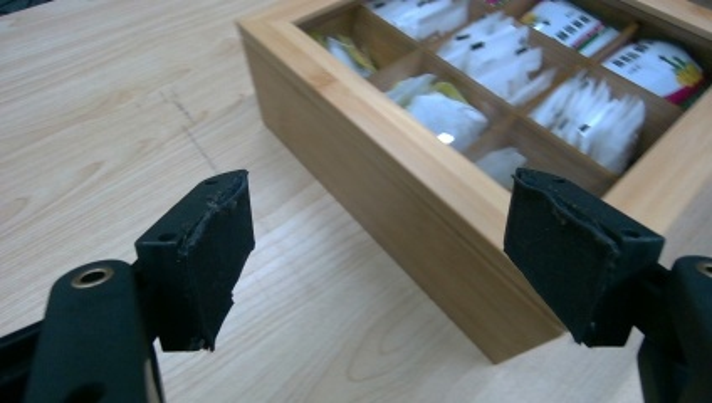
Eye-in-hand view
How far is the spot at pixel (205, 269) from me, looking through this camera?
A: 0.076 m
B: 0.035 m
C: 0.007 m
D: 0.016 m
A
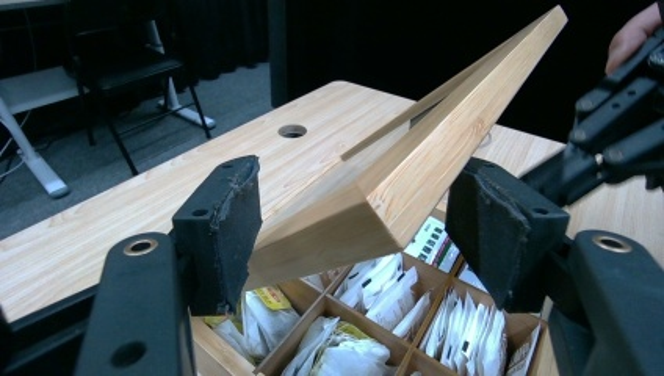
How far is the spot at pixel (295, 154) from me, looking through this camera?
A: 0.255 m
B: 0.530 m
B
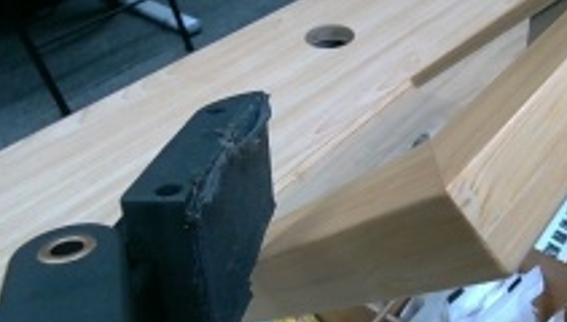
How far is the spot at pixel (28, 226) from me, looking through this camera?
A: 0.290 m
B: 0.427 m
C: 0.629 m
B
